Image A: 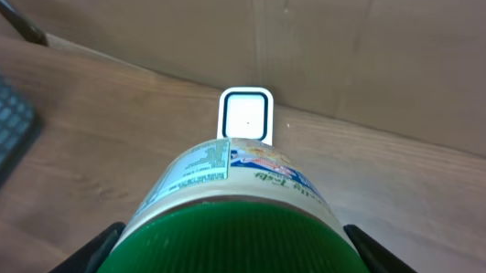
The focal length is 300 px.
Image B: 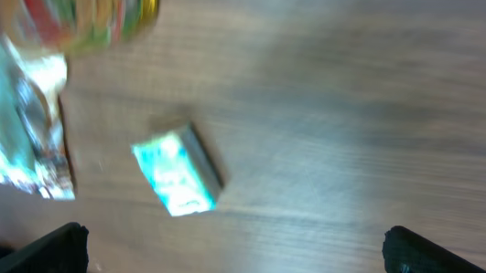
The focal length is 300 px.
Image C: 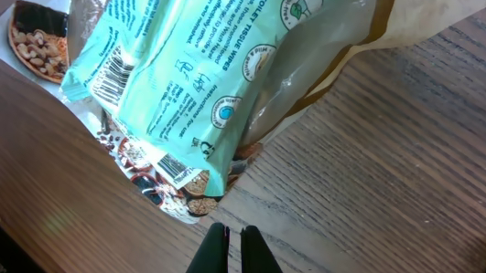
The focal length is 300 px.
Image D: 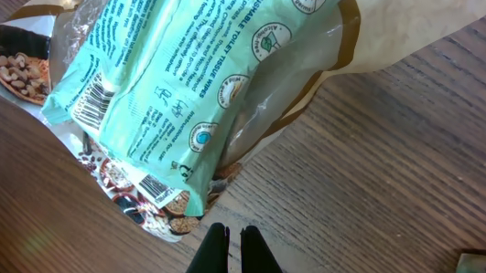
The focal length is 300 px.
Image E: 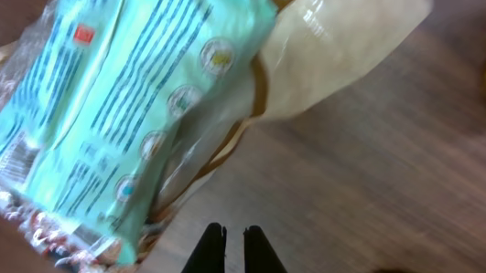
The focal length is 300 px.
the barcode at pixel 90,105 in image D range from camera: 5 inches
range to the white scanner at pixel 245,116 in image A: 19 inches
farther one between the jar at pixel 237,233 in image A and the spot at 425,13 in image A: the spot at 425,13 in image A
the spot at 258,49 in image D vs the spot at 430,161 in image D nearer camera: the spot at 258,49 in image D
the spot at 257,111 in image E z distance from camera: 5 inches
